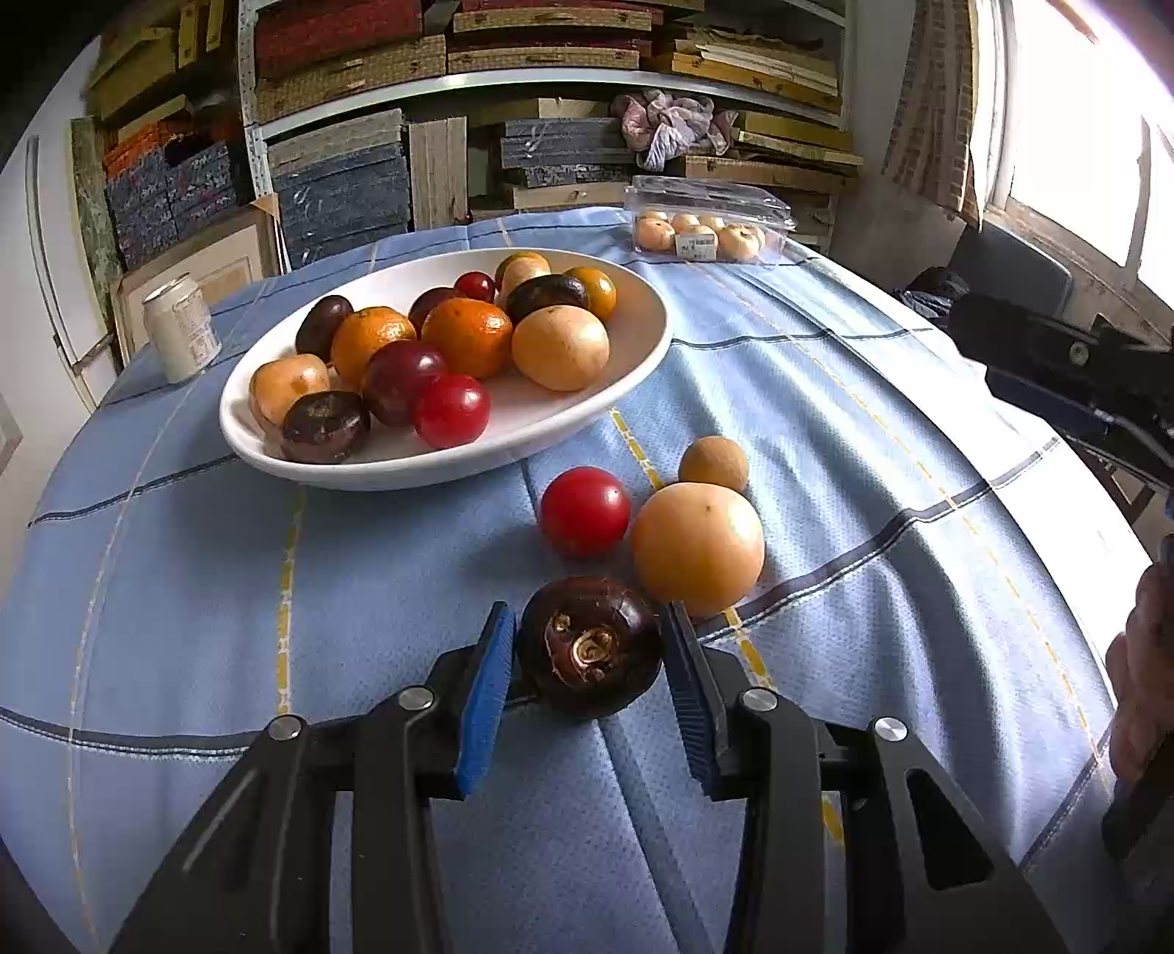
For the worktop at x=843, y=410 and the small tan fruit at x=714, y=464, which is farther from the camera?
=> The worktop.
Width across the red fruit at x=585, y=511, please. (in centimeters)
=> 3.0 cm.
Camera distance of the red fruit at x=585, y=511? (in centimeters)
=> 14.5 cm.
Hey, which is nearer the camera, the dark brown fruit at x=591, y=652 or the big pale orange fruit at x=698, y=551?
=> The dark brown fruit.
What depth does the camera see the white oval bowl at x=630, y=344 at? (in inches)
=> 8.9 in.
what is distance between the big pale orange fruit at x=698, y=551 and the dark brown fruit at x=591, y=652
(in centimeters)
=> 4.5 cm.
